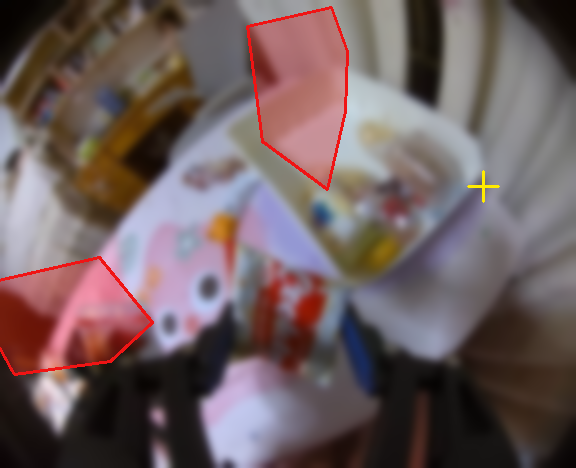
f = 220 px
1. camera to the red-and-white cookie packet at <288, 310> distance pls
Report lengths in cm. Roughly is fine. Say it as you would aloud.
ten centimetres
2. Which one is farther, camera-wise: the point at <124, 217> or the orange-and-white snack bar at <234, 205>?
the point at <124, 217>
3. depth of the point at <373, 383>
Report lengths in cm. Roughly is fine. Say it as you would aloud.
six centimetres
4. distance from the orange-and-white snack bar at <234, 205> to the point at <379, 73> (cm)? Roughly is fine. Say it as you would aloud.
thirty-five centimetres
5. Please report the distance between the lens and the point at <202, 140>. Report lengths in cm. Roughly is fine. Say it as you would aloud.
forty-eight centimetres
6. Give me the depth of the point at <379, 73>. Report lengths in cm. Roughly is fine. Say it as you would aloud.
twenty-seven centimetres
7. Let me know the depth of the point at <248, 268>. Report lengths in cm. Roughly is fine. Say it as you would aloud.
ten centimetres
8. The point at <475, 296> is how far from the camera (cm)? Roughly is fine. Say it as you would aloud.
twenty centimetres
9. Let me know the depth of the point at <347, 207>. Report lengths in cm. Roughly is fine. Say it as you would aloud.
twenty-three centimetres
